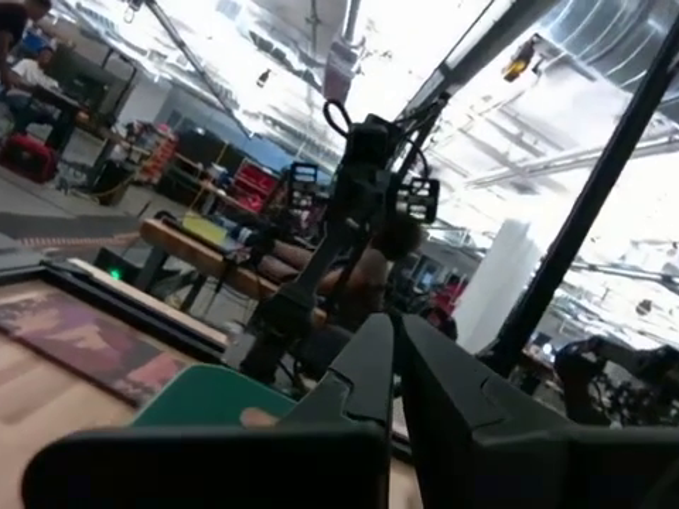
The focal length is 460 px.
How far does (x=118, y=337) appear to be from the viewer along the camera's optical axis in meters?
0.659

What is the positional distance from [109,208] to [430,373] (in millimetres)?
6176

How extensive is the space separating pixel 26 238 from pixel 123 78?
2.774 m

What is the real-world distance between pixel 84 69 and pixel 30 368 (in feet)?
19.683

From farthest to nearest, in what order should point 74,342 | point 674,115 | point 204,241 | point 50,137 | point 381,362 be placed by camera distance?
point 50,137
point 674,115
point 204,241
point 74,342
point 381,362

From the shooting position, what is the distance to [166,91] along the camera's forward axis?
559.9 centimetres

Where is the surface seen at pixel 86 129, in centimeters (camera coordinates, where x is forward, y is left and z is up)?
(541.2, 289.8, 144.1)

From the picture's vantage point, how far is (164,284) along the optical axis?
2213mm

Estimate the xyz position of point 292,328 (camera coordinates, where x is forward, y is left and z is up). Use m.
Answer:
(0.752, 0.076, -0.121)

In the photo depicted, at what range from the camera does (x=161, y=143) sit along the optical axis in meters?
5.545

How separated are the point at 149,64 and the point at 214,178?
159.4 cm

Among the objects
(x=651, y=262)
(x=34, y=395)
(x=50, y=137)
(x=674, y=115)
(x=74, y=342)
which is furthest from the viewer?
(x=50, y=137)

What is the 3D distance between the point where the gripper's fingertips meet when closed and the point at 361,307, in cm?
69.1

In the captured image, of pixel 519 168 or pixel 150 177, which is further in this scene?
pixel 150 177

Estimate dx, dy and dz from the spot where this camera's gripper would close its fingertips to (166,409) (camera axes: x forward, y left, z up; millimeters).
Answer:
(276, 159, -108)

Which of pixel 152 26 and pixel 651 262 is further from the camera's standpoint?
pixel 152 26

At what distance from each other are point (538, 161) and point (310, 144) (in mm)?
2612

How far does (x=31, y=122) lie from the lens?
208.28 inches

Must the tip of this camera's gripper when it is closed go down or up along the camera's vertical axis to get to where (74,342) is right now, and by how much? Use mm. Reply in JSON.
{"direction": "down", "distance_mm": 90}

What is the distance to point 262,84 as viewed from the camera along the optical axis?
5.569 metres

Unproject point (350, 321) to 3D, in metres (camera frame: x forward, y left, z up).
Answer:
(0.794, -0.020, -0.116)

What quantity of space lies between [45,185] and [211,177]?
70.12 inches

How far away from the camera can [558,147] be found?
4358 mm

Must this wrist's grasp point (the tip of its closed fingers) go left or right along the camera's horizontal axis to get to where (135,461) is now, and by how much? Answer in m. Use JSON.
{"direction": "left", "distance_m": 0.032}

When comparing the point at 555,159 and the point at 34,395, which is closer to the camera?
the point at 34,395

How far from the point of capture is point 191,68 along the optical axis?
18.358 ft

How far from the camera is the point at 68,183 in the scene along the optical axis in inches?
213.16
